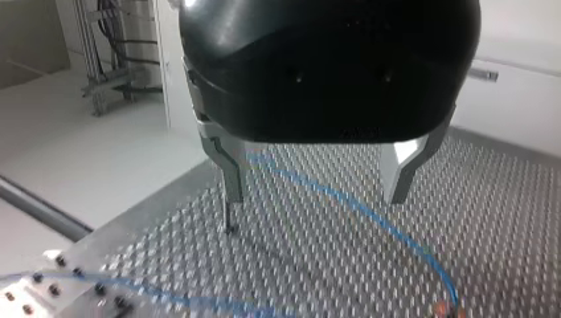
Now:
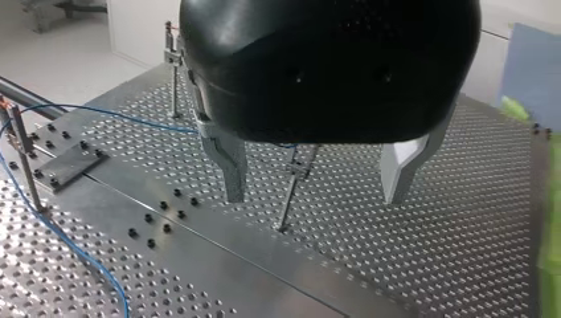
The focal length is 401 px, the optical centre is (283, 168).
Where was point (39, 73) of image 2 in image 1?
[94, 157]
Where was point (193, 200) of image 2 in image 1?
out of view
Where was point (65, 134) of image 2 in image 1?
[77, 273]
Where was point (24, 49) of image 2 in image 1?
[81, 133]
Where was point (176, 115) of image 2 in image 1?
[230, 230]
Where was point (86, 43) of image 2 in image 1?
[142, 123]
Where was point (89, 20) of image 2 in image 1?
[146, 101]
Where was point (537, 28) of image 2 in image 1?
out of view
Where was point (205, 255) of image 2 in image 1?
out of view
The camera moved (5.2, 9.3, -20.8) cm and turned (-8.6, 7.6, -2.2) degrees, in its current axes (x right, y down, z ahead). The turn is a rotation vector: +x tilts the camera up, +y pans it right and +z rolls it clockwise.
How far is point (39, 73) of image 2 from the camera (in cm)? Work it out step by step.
In image 1: (94, 157)
Lens distortion: small
Without the rotation = (94, 157) rotated by (8.6, -7.6, 2.2) degrees = (22, 84)
Parallax in x = 22 − 39 = -17 px
Pixels from centre = 22 − 283 = -261 px
Depth = (focal length × move right − pixels from centre × move ahead) ÷ parallax = (401 × 5.2 − (-261) × (-20.8)) ÷ (-17) = (2085.2 − 5428.8) ÷ (-17) = -3343.6 ÷ (-17) = 196.7 cm
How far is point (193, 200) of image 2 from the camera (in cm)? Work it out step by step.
In image 1: out of view, so can't triangulate
Depth ≈ 58.4 cm
